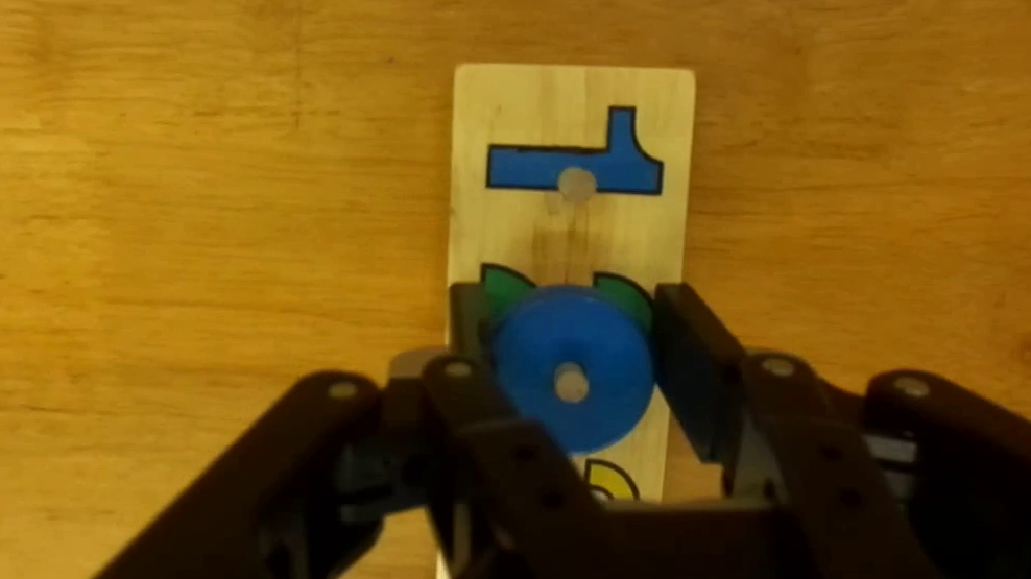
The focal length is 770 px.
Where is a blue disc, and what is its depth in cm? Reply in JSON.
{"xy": [571, 323], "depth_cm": 15.7}
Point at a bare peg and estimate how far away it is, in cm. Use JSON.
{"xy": [578, 186], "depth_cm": 17.9}
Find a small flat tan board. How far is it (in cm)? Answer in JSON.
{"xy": [503, 230], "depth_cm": 18.2}
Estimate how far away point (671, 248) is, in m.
0.180
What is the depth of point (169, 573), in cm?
8.1
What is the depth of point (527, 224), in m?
0.181
